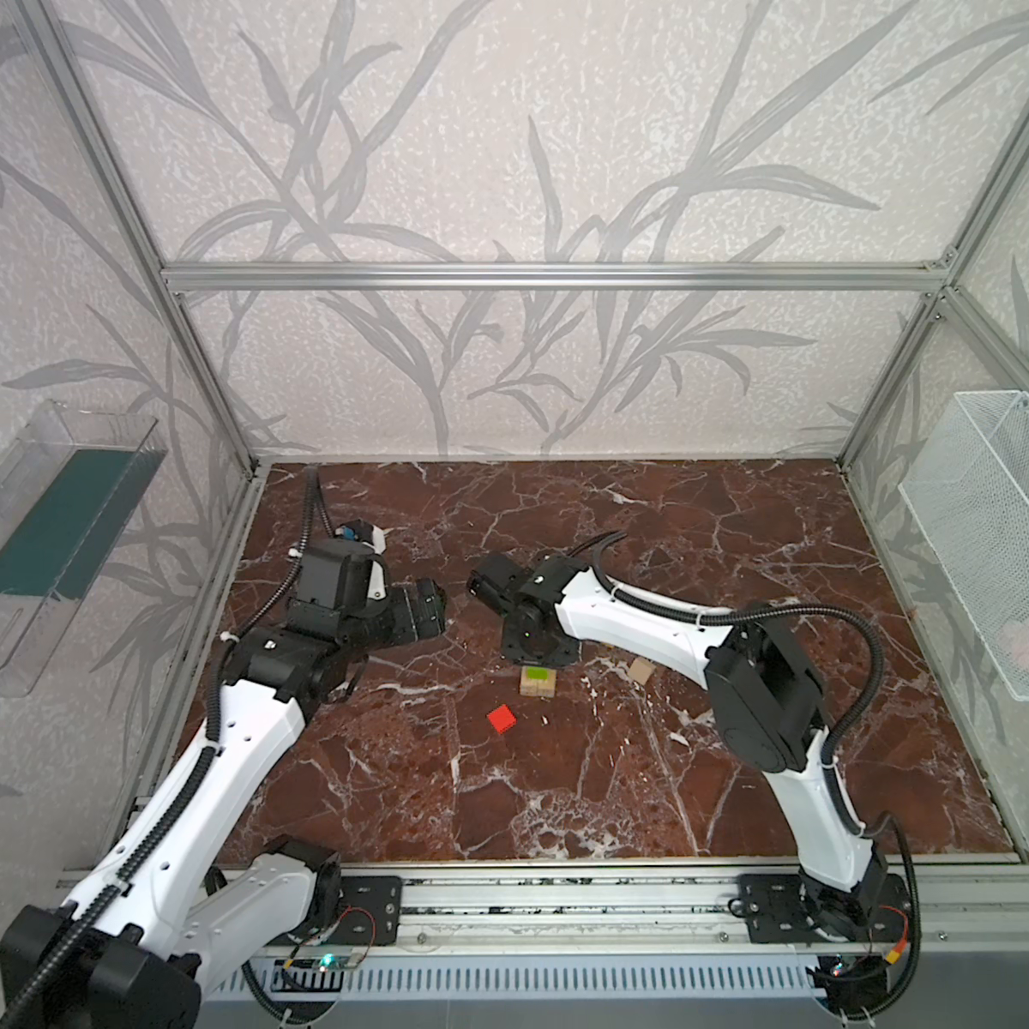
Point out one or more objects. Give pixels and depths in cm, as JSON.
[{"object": "grooved natural wood block", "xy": [533, 681], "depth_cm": 91.3}, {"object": "red cube", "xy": [502, 717], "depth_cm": 90.4}, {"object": "aluminium base rail", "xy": [584, 906], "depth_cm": 76.6}, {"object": "aluminium frame crossbar", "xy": [175, 277], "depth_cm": 95.6}]
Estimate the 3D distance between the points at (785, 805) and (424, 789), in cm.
45.8
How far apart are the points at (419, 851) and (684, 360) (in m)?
0.878
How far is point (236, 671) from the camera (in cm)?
52.0
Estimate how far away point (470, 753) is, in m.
0.878
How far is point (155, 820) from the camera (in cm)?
43.0
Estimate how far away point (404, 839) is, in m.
0.807
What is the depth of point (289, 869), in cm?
62.7
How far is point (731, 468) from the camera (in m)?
1.241
